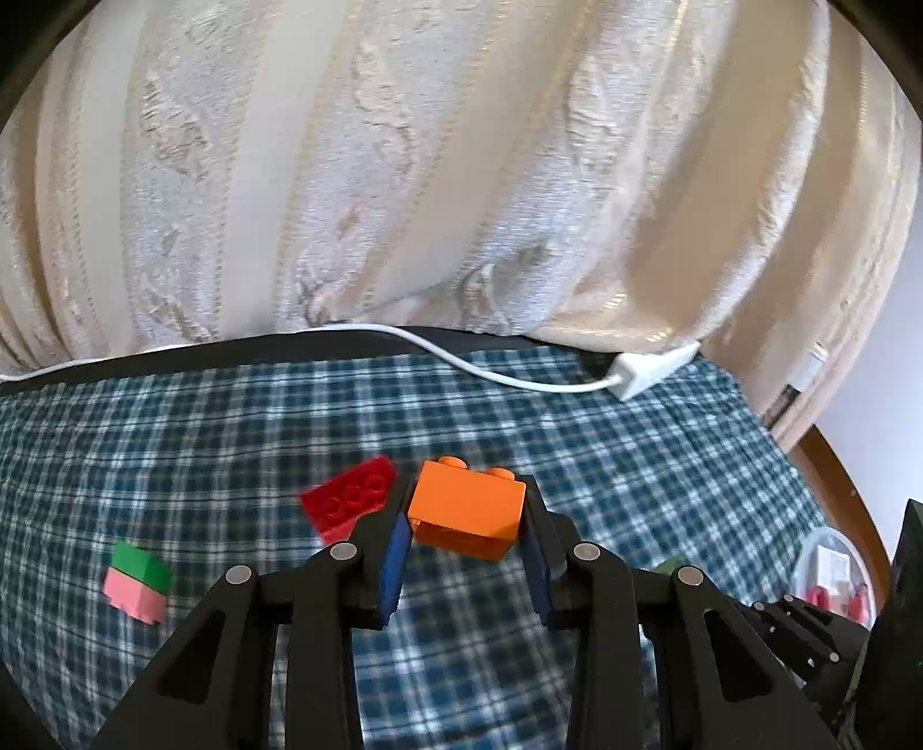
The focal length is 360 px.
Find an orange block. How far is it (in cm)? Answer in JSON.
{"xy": [462, 511], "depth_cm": 9.5}
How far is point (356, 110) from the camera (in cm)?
19.0
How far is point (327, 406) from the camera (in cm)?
27.5
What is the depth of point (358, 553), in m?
0.07
